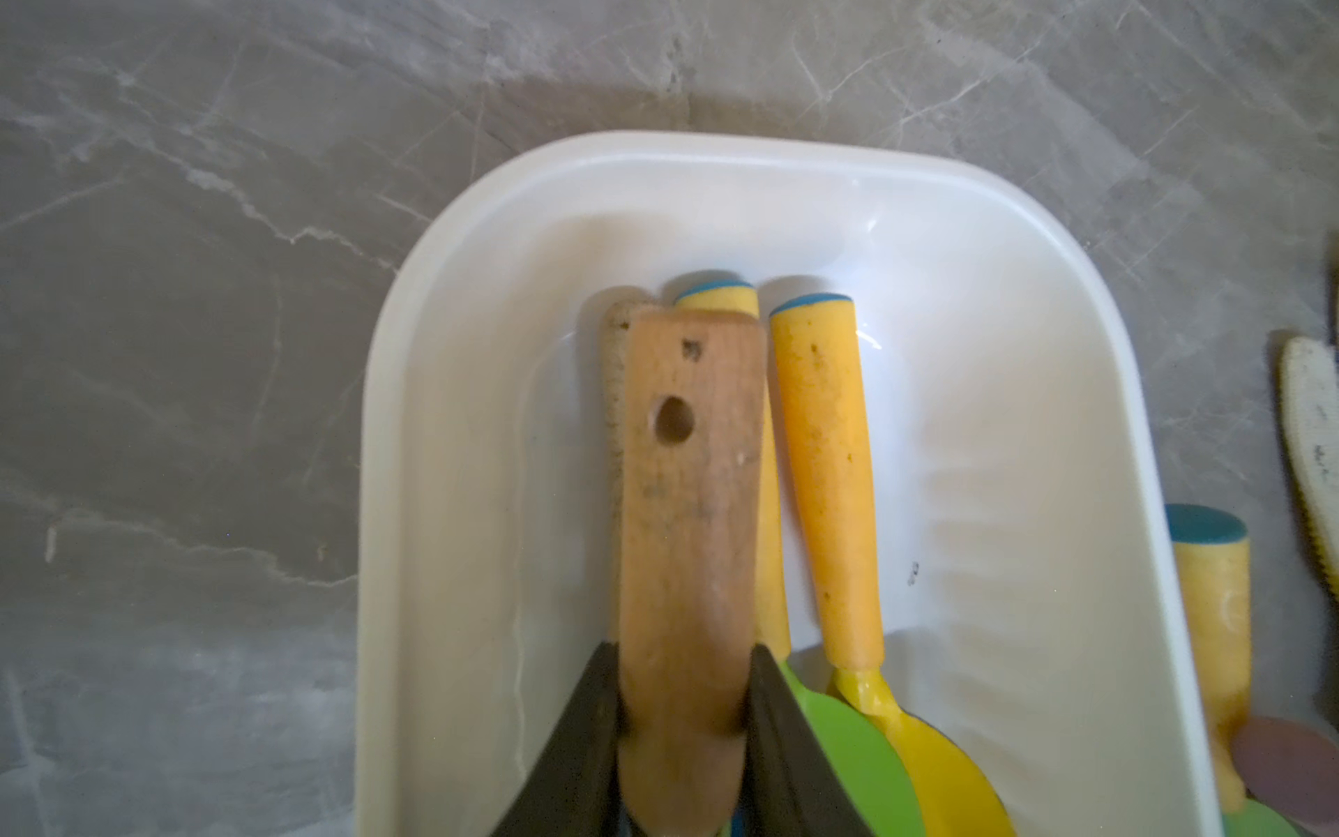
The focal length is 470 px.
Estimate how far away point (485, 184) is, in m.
0.083
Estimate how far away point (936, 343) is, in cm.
14.9
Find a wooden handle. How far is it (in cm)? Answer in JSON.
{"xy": [694, 353], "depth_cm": 7.1}
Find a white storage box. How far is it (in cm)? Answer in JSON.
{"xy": [1039, 649], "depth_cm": 13.0}
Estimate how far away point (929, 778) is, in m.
0.126
